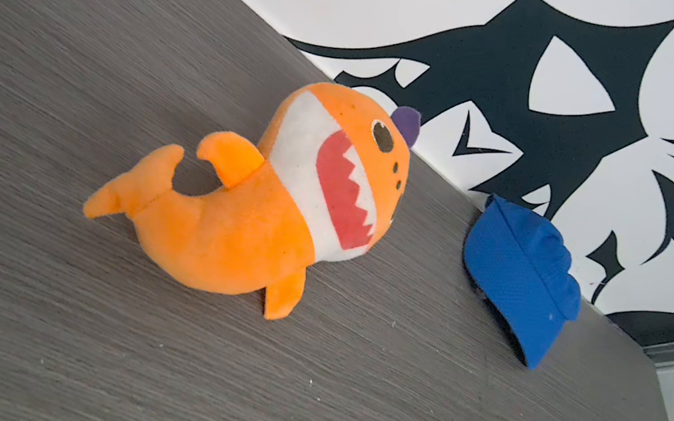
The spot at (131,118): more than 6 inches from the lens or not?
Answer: yes
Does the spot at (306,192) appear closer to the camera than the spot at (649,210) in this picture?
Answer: yes
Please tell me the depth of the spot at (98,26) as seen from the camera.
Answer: 12.0 inches
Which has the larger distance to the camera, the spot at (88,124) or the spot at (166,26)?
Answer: the spot at (166,26)
